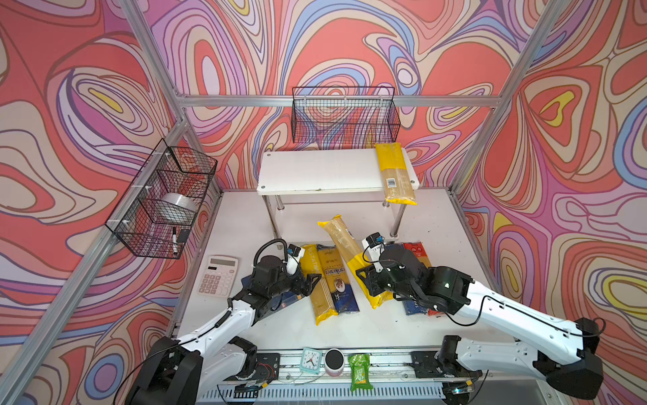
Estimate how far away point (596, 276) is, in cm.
61.3
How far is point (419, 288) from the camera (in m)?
0.499
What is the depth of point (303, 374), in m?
0.739
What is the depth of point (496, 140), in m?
0.992
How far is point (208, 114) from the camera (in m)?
0.970
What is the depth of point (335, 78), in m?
0.888
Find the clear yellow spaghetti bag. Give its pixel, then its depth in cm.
(397, 185), 72.7 cm
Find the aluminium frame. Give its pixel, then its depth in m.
(61, 308), 0.495 m
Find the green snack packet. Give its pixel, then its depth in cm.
(360, 363), 74.3 cm
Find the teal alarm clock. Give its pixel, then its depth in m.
(310, 358), 0.743 m
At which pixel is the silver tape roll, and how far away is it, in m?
(174, 198), 0.752 m
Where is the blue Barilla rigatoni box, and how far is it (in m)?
(290, 296), 0.825 m
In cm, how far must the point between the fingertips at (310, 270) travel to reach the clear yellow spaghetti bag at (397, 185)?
40.2
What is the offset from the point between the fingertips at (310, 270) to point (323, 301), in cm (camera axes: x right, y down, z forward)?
4.5, 11.0, 0.6
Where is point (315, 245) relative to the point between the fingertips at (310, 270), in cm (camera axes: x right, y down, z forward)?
1.3, -6.4, 15.8
